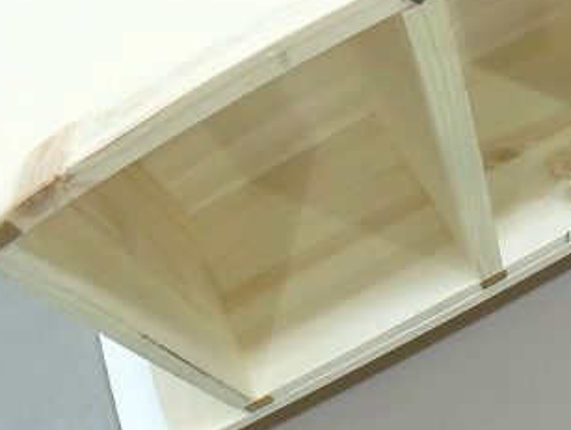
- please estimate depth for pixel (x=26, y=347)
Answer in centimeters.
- The depth is 177.6 centimeters.
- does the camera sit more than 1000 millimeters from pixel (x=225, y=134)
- no
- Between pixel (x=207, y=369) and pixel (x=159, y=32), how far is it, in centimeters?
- That's roughly 22.3 centimeters.
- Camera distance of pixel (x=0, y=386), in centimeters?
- Depth: 174.8 centimeters.
